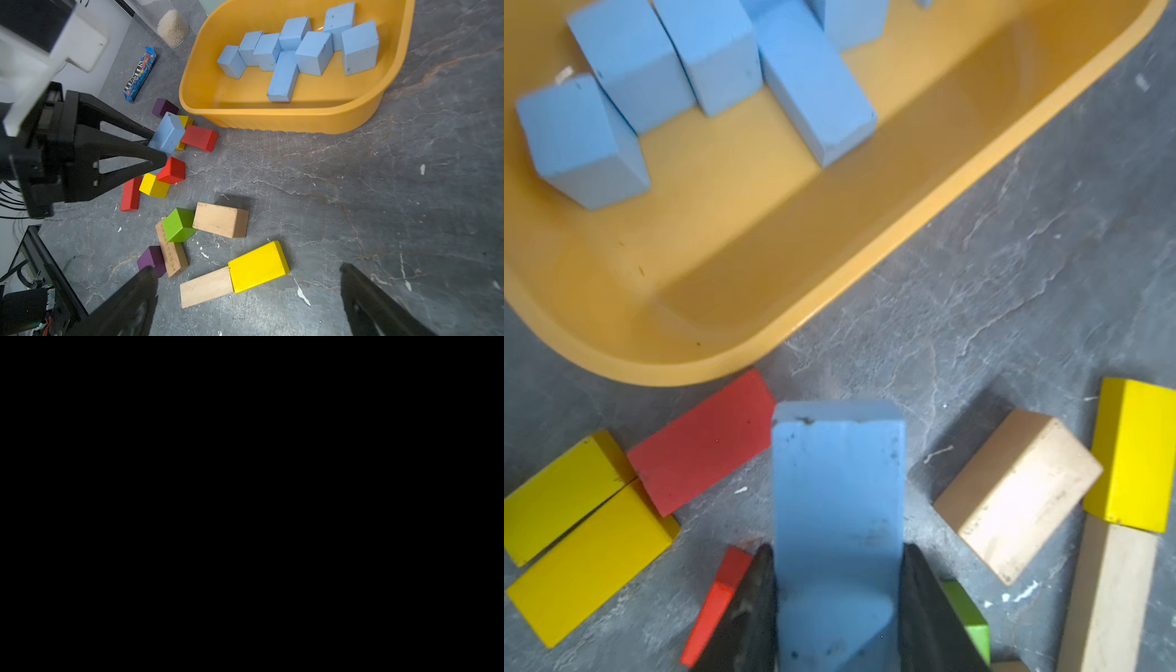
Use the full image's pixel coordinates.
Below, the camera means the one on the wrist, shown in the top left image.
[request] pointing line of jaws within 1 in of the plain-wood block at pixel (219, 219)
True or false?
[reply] False
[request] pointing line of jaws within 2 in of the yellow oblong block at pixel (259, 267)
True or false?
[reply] False
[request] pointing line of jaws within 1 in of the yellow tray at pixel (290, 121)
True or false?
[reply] False
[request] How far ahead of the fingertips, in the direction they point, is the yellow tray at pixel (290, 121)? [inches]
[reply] Approximately 5 in
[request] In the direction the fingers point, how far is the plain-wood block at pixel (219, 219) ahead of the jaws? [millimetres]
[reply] Approximately 102 mm
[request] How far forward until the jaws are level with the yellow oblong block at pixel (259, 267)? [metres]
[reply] Approximately 0.07 m
